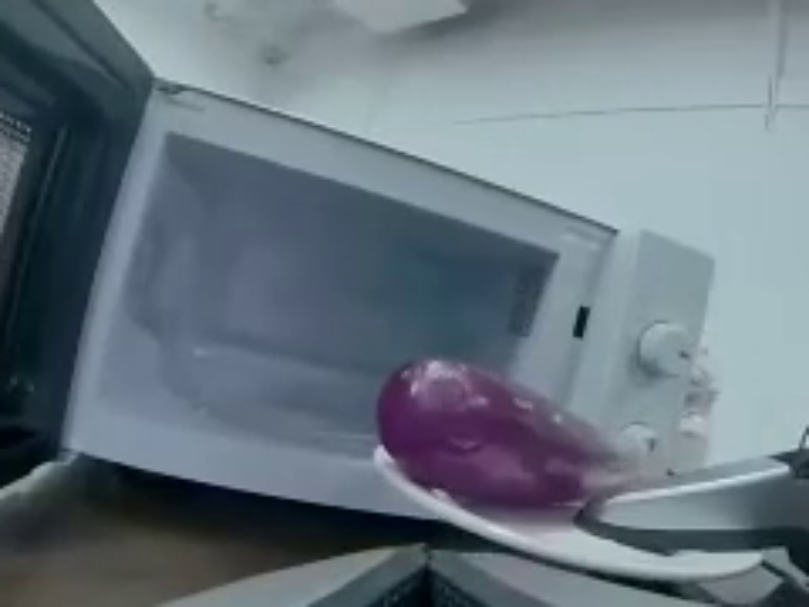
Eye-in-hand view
Width-wise, the eggplant near (490, 436) comes in at 4.5 centimeters.
The eggplant near (490, 436) appears at a camera distance of 16.7 centimeters.
